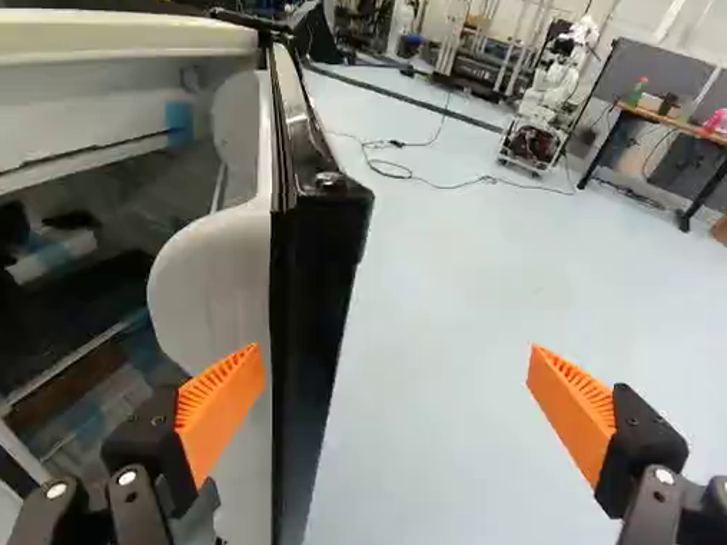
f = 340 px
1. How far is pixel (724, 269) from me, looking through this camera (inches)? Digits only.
84.8
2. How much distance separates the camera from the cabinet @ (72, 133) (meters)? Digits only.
0.395
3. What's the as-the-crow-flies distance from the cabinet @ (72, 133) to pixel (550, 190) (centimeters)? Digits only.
303.6
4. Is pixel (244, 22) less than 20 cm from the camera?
no
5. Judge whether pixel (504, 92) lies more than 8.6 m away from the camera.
no
